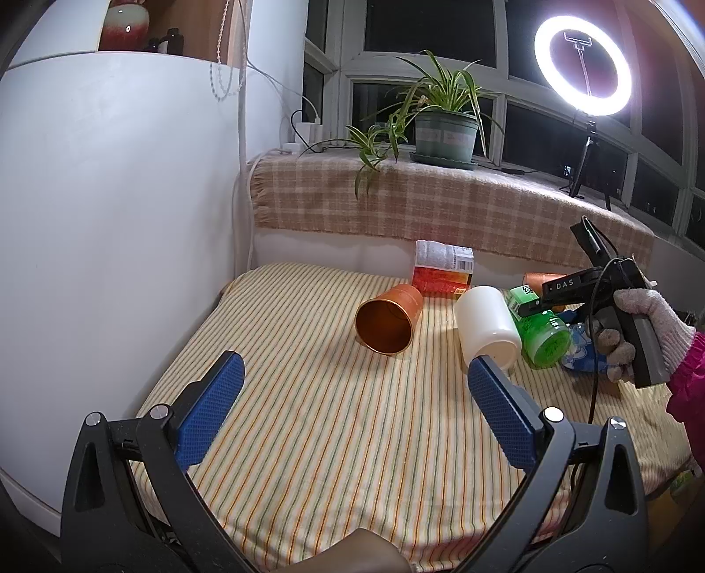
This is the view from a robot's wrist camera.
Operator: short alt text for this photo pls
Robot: Gripper facing containers on striped cloth
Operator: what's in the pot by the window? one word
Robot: plant
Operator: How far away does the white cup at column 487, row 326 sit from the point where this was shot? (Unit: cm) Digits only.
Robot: 26.3
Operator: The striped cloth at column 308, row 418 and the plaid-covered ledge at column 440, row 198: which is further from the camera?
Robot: plaid-covered ledge
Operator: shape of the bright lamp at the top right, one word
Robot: ring
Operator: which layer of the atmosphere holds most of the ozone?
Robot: the stratosphere
